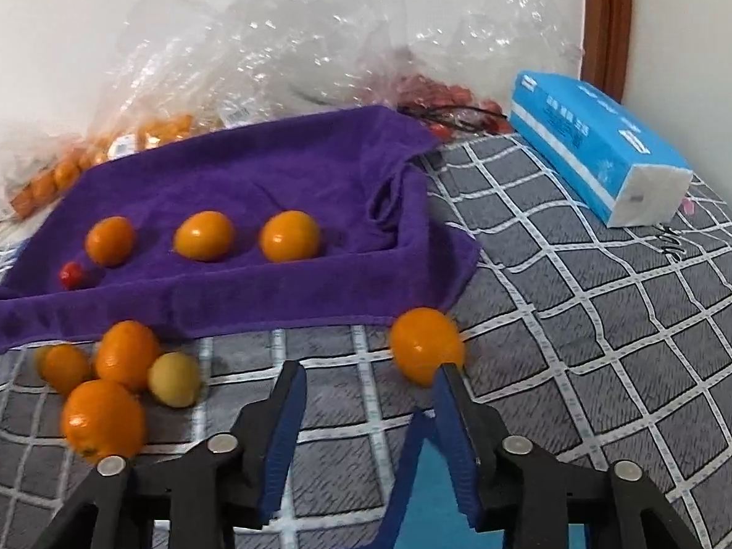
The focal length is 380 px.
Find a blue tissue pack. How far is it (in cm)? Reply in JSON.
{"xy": [598, 152], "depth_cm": 21.3}
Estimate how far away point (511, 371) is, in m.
0.159
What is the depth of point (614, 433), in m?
0.127
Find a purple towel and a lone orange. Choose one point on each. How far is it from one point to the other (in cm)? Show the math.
Purple towel: pixel (252, 177), depth: about 31.1 cm
Lone orange: pixel (425, 343), depth: about 15.6 cm
Gap in the image plane: about 16.9 cm
Depth gap = 31.1 - 15.6 = 15.5 cm
Straight-line distance = sqrt(gap in the image plane^2 + depth gap^2) = sqrt(16.9^2 + 15.5^2) = 22.9 cm
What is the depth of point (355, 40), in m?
0.289
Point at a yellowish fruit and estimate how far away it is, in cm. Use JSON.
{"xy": [173, 379], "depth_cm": 15.7}
